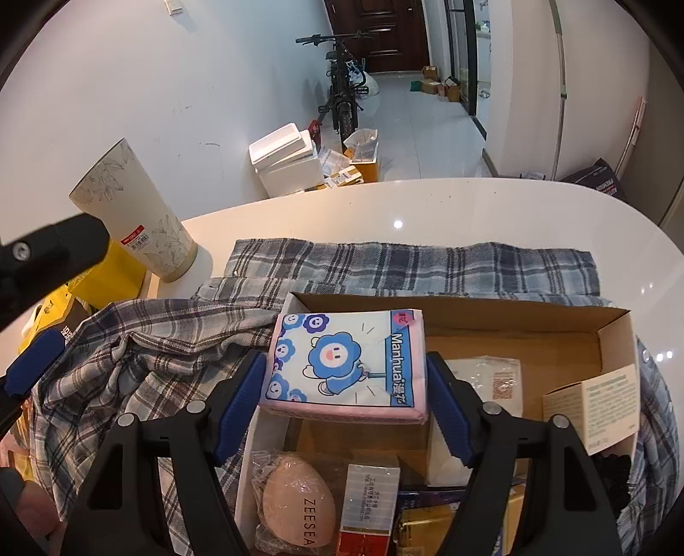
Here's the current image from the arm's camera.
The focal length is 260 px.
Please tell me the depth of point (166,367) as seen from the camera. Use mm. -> 183 millimeters
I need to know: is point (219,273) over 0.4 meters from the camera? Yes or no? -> no
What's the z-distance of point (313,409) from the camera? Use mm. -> 100 millimeters
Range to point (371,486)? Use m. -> 0.088 meters
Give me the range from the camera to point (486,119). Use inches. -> 63.0 inches
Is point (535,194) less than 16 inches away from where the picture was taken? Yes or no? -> yes
